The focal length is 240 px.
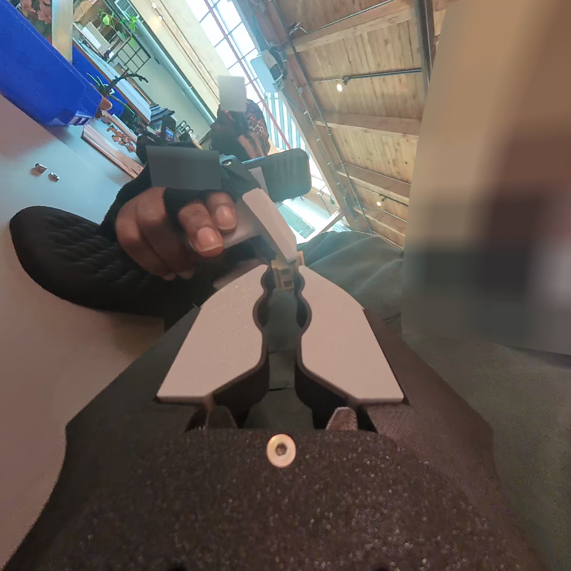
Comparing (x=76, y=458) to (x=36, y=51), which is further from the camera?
(x=36, y=51)

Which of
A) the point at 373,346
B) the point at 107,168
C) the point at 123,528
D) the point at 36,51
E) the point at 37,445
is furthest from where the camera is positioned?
the point at 107,168

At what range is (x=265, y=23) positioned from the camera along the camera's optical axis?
3.747 metres

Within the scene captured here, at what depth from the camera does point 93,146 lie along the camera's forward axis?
0.593 meters

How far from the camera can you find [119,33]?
169.27 inches

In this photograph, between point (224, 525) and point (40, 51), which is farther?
point (40, 51)

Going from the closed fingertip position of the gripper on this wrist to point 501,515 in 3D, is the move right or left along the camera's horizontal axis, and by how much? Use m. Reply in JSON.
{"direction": "right", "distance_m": 0.041}

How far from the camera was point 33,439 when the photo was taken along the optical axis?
0.403 ft

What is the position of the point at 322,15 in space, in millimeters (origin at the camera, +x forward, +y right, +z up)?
(3198, 494, 3607)

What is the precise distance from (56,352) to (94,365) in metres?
0.025

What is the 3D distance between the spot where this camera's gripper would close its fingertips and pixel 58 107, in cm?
56.5

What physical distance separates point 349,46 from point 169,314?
14.928 ft

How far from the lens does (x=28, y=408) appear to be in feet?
0.427

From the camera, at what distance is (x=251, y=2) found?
3.600 m

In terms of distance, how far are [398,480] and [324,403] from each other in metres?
0.027

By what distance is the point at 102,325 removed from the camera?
0.208m

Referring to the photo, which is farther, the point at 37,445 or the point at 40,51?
the point at 40,51

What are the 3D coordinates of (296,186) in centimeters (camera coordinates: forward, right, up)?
(24.8, 1.2, 10.3)

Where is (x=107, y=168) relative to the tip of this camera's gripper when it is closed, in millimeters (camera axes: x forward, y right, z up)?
(403, -405, 257)

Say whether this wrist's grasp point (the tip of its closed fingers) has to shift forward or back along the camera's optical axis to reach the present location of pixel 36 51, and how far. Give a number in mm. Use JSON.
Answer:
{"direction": "forward", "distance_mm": 231}

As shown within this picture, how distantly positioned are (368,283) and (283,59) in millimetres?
5091

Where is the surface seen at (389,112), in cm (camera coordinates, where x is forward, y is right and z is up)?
(354.9, 153.5, 256.6)

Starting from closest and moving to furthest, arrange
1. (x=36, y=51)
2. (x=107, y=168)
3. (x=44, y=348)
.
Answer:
(x=44, y=348), (x=36, y=51), (x=107, y=168)

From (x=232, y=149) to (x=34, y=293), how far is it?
41.48 inches

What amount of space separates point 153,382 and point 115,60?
21.382 feet

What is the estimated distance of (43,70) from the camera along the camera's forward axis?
0.388m

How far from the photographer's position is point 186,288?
1.060 ft
